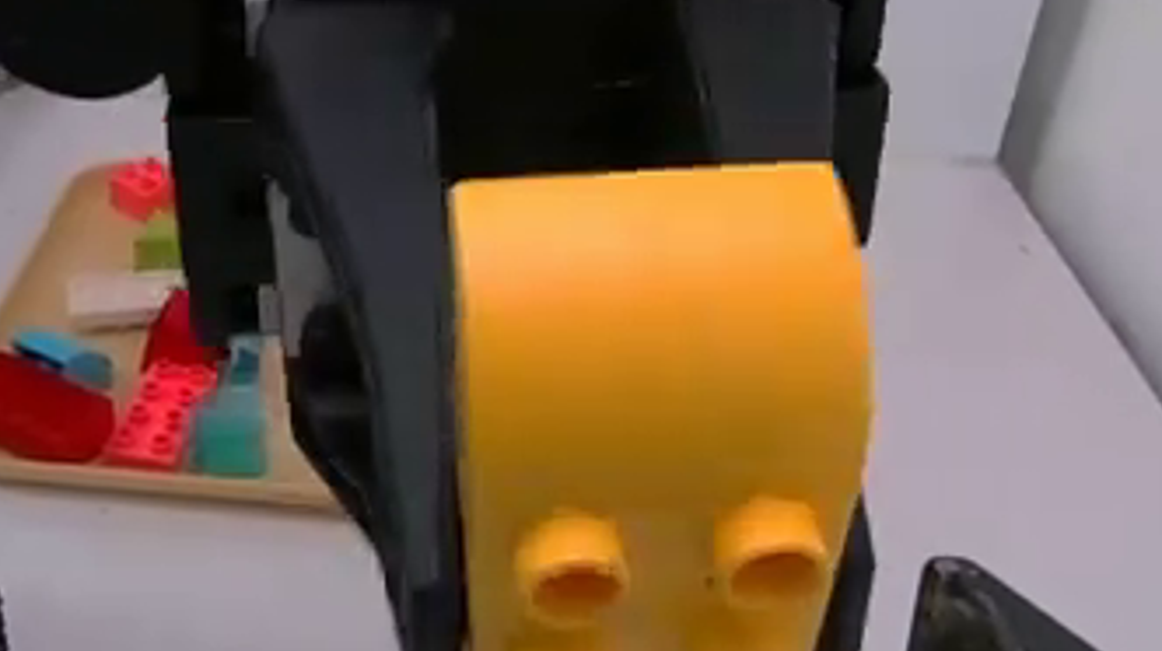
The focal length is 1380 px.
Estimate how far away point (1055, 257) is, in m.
0.817
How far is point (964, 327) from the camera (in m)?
0.739
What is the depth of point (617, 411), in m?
0.105
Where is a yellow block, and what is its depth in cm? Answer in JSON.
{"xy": [663, 323], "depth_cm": 10.5}
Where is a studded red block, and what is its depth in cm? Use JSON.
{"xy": [15, 404], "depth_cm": 57.3}
